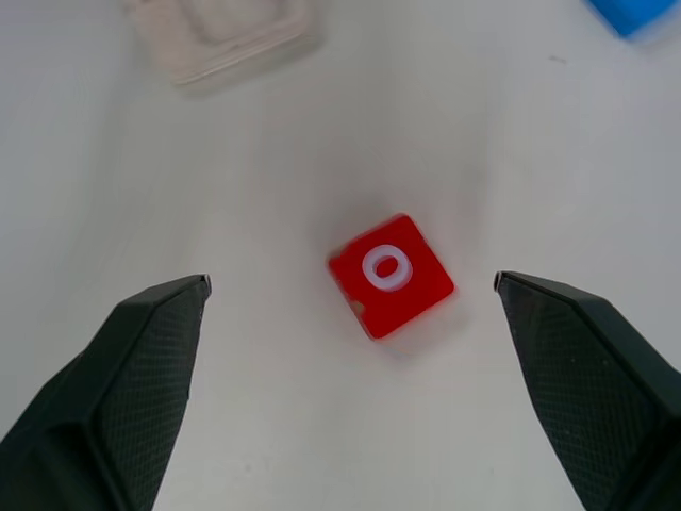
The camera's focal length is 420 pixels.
**Let me check the distance from point 177,347 to the block at 391,275. A rough figure will do. If it isn't there, say missing.**
The 3D distance between point 177,347 and the block at 391,275 comes to 3 inches.

